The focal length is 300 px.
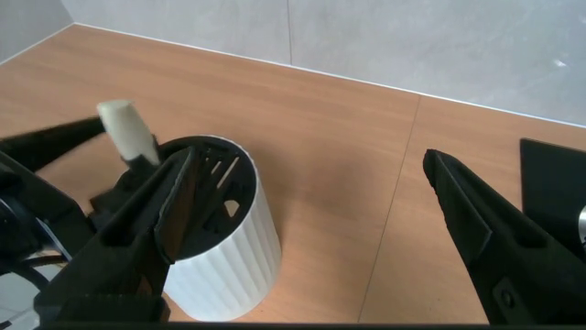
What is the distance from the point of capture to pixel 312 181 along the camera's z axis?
0.57 meters

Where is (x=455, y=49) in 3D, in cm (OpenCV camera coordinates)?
(33.7, -23.0, 60.9)

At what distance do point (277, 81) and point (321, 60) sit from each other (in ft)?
0.40

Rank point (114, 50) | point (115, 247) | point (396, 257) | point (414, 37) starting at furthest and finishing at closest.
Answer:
point (114, 50), point (414, 37), point (396, 257), point (115, 247)

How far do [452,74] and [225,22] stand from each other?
0.56 m

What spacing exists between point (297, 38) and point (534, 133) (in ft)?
1.82

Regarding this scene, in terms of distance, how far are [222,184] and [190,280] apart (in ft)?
0.31

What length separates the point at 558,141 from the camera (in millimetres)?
593

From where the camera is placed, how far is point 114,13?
0.92m

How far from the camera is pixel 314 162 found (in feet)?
1.95

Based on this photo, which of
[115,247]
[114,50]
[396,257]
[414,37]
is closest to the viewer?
[115,247]

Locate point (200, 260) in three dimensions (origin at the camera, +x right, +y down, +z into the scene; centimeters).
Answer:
(-7.9, 8.6, 26.7)

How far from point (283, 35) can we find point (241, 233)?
0.60m

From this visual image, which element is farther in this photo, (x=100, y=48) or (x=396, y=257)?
(x=100, y=48)

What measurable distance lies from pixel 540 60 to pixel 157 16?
0.93 m

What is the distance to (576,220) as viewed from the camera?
485mm

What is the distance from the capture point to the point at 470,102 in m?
0.68

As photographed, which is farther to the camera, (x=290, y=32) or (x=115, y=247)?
(x=290, y=32)

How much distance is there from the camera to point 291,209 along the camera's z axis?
531 millimetres

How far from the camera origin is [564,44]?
1.752 ft

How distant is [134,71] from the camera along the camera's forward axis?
84.5cm

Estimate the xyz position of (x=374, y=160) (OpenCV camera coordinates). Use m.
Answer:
(0.166, -0.005, 0.590)

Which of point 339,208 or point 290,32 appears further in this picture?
point 290,32
